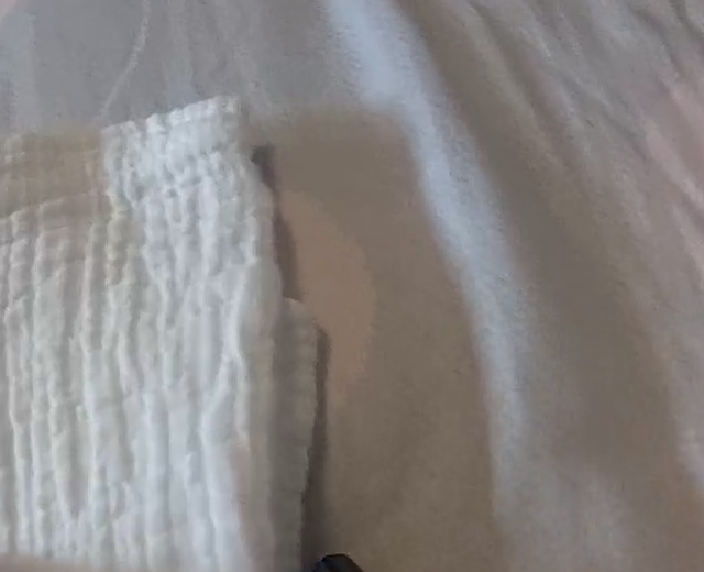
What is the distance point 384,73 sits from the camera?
0.634ft

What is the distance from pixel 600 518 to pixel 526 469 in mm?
17

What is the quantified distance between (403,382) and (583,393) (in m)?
0.035

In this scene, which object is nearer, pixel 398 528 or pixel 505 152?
pixel 398 528

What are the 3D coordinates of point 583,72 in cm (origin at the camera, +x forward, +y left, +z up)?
(19.1, -5.8, 5.2)

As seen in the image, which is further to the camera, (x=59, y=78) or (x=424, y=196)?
(x=59, y=78)

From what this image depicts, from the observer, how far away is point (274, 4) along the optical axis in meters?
0.209

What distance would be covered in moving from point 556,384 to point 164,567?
7.9cm

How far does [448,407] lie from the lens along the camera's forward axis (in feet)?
0.498

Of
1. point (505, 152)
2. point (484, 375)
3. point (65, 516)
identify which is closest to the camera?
point (65, 516)

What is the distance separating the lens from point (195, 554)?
0.392ft

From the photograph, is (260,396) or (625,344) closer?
(260,396)

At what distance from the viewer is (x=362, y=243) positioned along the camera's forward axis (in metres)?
0.170

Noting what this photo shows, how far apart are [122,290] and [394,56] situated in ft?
0.302

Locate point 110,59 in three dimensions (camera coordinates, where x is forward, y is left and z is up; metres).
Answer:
(0.202, 0.060, 0.060)

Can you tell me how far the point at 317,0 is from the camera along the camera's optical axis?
8.21 inches

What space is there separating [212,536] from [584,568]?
0.066 metres

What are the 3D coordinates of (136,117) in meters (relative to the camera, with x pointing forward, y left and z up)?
(0.189, 0.050, 0.041)

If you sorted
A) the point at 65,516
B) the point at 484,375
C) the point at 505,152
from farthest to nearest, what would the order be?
the point at 505,152, the point at 484,375, the point at 65,516

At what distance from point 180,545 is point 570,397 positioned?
77 millimetres

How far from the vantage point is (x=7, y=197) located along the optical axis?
0.162m

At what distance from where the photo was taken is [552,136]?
18.2 cm

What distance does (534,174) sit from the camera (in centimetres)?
17.6
